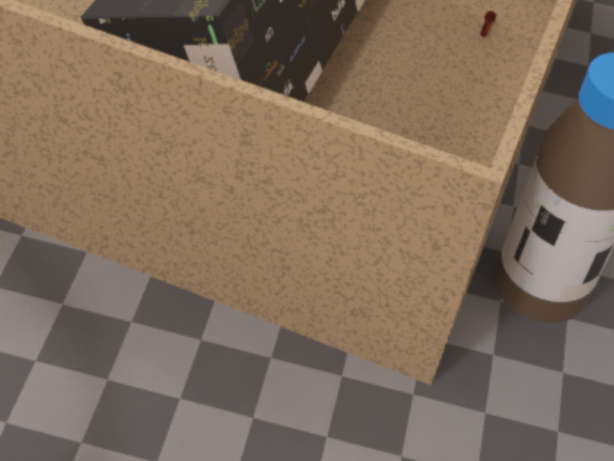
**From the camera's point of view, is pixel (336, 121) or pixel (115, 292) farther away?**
My answer is pixel (115, 292).

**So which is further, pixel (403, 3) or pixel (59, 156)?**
Pixel (403, 3), by depth.

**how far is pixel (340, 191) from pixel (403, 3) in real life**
Approximately 25.3 centimeters.

